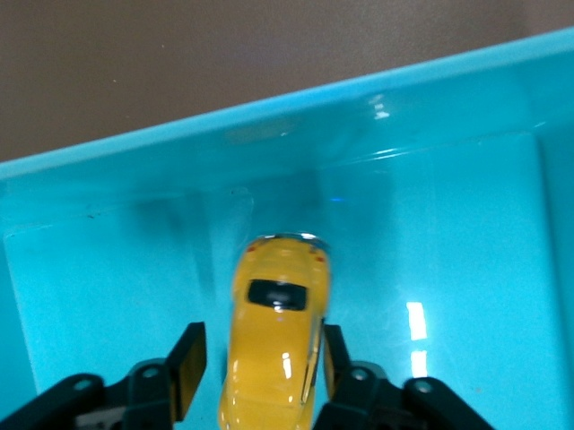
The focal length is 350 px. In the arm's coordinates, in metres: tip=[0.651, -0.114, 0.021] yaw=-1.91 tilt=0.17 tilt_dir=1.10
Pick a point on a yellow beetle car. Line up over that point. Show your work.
Yellow beetle car: at (282, 281)
Where the gripper would land: (266, 342)
Gap right in the picture ≈ 0.013 m
Gap up in the picture ≈ 0.036 m
Picture right, in the arm's axes = (cos(yaw), sin(yaw)) = (cos(-1.91), sin(-1.91)) = (-0.333, -0.943)
Picture up, in the arm's axes = (-sin(yaw), cos(yaw)) = (0.943, -0.333)
Move = gap right × picture right + gap up × picture up = 0.013 × (-0.333, -0.943) + 0.036 × (0.943, -0.333) = (0.030, -0.024) m
Target = tip + move = (0.651, -0.114) + (0.030, -0.024) = (0.681, -0.138) m
Distance to move = √(0.030² + (-0.024)²) = 0.038 m
Lined up before moving (within 0.02 m)? 0.038 ≥ 0.02, so no
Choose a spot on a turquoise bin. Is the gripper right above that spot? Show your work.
Turquoise bin: at (429, 169)
Where the gripper would land: (266, 342)
Gap right in the picture ≈ 0.078 m
Gap up in the picture ≈ 0.080 m
Picture right, in the arm's axes = (cos(yaw), sin(yaw)) = (cos(-1.91), sin(-1.91)) = (-0.333, -0.943)
Picture up, in the arm's axes = (-sin(yaw), cos(yaw)) = (0.943, -0.333)
Move = gap right × picture right + gap up × picture up = 0.078 × (-0.333, -0.943) + 0.080 × (0.943, -0.333) = (0.049, -0.100) m
Target = tip + move = (0.651, -0.114) + (0.049, -0.100) = (0.700, -0.214) m
Distance to move = √(0.049² + (-0.100)²) = 0.111 m
Lined up (within 0.02 m)? 0.111 ≥ 0.02, so no
